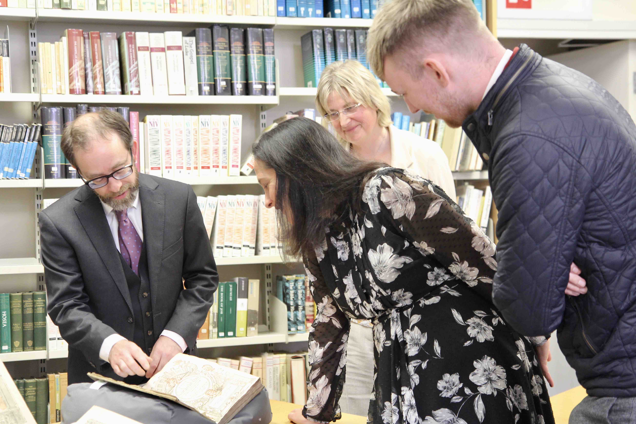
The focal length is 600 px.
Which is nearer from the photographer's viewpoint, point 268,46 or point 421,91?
point 421,91

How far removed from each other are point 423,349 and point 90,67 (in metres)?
2.30

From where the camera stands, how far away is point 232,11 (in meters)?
3.07

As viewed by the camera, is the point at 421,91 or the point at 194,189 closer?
the point at 421,91

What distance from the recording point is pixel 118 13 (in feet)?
9.49

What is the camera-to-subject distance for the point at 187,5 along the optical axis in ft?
9.88

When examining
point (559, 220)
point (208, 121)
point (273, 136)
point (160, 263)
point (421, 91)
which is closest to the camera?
point (559, 220)

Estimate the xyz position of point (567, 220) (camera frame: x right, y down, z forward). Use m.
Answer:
(0.37, 0.01, 0.89)

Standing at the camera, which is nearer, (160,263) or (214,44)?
(160,263)

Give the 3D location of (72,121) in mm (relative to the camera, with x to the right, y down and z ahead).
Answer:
(-1016, -375, 2474)

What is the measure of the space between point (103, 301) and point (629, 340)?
1.59 m

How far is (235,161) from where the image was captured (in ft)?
10.2

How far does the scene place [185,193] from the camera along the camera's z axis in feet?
7.03

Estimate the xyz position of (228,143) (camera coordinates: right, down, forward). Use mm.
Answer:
(-460, -352, 3081)

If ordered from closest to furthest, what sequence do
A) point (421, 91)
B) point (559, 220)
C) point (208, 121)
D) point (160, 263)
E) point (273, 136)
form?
point (559, 220), point (421, 91), point (273, 136), point (160, 263), point (208, 121)

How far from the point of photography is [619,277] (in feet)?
2.94

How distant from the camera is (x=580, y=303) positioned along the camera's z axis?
37.2 inches

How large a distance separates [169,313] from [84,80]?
1.42 meters

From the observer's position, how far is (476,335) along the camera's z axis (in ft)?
4.19

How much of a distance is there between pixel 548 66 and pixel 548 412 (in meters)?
0.78

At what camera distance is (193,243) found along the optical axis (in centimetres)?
211

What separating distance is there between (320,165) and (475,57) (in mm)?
504

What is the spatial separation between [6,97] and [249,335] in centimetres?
163
